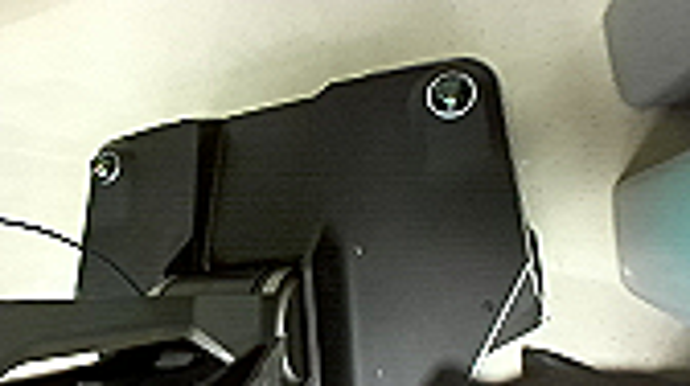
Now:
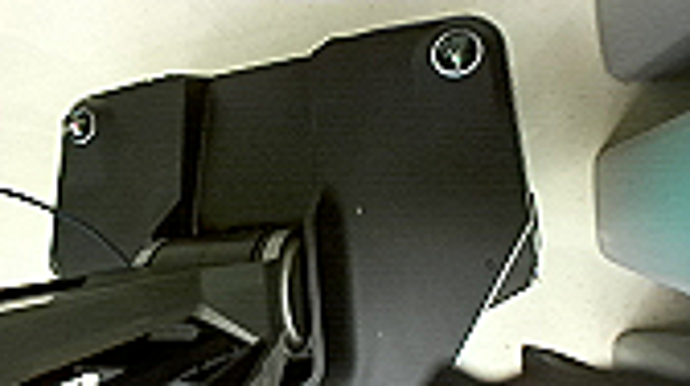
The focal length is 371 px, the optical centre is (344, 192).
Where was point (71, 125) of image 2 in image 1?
[98, 166]
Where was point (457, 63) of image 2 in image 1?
[451, 104]
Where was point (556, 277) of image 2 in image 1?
[576, 312]
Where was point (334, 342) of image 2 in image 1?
[334, 384]
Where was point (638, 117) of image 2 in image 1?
[658, 144]
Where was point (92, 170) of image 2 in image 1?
[115, 209]
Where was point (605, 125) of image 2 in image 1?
[623, 153]
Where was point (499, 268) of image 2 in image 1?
[498, 309]
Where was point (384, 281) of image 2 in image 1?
[382, 322]
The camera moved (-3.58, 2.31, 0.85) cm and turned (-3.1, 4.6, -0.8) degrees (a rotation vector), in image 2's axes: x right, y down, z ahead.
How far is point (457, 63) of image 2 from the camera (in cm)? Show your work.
Same point in image 1: (451, 104)
Lens distortion: small
Corrected for the turn = (451, 104) rotated by (3.1, -4.6, 0.8) degrees = (422, 86)
Shift in x = 422 - 457 = -35 px
Pixels from centre = 422 - 344 = 78 px
Depth = (focal length * move right - pixels from centre * move ahead) / shift = (371 * (-3.58) - 78 * 0.85) / (-35) = (-1328.18 - 66.3) / (-35) = -1394.48 / (-35) = 39.8 cm
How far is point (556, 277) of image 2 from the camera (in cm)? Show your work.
Same point in image 1: (576, 312)
Lens distortion: small
Corrected for the turn = (576, 312) rotated by (3.1, -4.6, 0.8) degrees = (532, 288)
Shift in x = 532 - 556 = -24 px
Pixels from centre = 532 - 344 = 188 px
Depth = (focal length * move right - pixels from centre * move ahead) / shift = (371 * (-3.58) - 188 * 0.85) / (-24) = (-1328.18 - 159.8) / (-24) = -1487.98 / (-24) = 62.0 cm
